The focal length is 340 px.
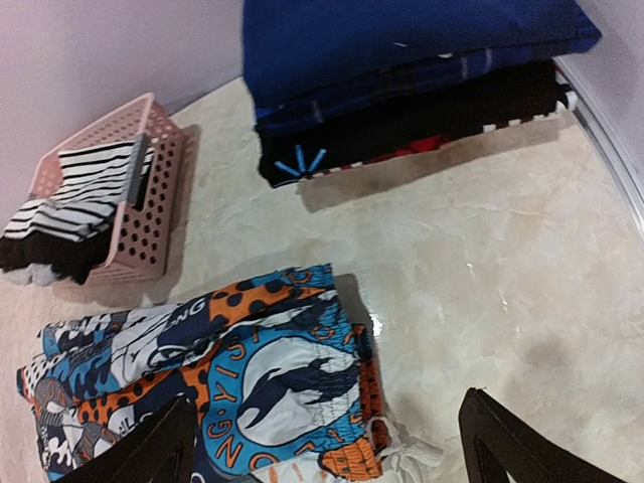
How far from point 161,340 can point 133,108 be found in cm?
28.8

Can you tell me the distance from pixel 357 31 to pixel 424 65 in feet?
0.16

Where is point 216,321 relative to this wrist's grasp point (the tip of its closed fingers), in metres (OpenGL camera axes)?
(-0.074, -0.002, -0.128)

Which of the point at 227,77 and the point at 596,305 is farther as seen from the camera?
the point at 227,77

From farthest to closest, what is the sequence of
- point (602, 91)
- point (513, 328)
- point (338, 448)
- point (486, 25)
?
point (602, 91) > point (513, 328) > point (338, 448) > point (486, 25)

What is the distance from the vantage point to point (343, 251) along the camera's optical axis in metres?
0.29

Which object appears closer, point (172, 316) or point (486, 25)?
point (486, 25)

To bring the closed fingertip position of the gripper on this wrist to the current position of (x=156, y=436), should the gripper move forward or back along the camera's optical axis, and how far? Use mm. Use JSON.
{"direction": "back", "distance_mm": 24}

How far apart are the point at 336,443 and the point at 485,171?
241 mm

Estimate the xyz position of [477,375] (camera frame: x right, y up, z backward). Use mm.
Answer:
(113, -100, -223)

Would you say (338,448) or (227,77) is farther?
(227,77)

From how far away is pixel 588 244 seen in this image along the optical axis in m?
0.22

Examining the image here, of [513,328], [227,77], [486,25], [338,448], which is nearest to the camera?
[486,25]

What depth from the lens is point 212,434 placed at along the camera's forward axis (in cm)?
20.5

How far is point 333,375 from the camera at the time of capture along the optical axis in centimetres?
21.6

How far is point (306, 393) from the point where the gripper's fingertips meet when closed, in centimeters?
12.8

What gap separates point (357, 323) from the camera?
26.4 centimetres

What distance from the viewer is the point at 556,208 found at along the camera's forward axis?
23.7 cm

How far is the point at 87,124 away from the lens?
419 millimetres

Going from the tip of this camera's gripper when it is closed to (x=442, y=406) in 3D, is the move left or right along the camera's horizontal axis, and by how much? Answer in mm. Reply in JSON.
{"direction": "right", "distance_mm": 87}

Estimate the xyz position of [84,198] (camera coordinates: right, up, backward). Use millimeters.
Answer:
(-272, 47, -323)

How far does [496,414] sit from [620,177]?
0.927ft

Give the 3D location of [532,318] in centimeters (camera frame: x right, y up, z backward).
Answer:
(15.7, -5.9, -22.1)

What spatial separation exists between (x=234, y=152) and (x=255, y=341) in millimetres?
222

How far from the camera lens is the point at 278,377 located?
225mm

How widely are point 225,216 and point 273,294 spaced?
15.1 centimetres

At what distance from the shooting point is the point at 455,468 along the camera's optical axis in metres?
0.20
